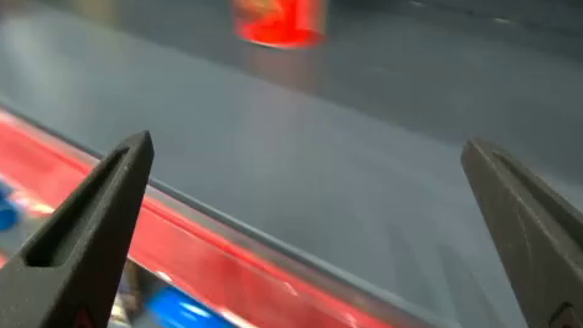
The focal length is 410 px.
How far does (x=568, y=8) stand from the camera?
0.339 meters

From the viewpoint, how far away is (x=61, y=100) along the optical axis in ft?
0.898

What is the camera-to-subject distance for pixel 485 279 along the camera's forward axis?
185 mm

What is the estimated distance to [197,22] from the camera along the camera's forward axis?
374 millimetres

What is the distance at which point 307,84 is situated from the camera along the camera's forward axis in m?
0.300

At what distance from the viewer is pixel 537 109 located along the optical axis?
0.948 feet

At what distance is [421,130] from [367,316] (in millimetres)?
136

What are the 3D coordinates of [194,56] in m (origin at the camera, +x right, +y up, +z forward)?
(-0.079, 0.089, 0.327)

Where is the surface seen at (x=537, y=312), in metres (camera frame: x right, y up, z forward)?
(0.054, -0.033, 0.090)

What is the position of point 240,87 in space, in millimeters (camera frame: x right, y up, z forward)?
(-37, 57, 295)

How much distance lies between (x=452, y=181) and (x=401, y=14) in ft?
0.762

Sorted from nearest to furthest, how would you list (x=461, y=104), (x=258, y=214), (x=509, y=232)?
(x=509, y=232) < (x=258, y=214) < (x=461, y=104)

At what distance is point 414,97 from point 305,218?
0.143 meters

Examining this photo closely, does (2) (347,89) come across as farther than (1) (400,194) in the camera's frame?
Yes

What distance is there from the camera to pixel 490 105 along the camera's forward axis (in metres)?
0.291

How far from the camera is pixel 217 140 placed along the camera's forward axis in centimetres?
24.7

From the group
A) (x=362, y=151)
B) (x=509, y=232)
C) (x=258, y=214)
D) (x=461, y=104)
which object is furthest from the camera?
(x=461, y=104)

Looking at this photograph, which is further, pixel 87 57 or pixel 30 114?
pixel 87 57

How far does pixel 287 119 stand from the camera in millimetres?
268

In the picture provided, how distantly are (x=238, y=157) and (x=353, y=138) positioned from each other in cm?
7.4

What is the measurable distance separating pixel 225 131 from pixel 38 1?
1.031ft

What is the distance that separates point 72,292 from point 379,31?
35.3 cm

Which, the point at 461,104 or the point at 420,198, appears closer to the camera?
the point at 420,198
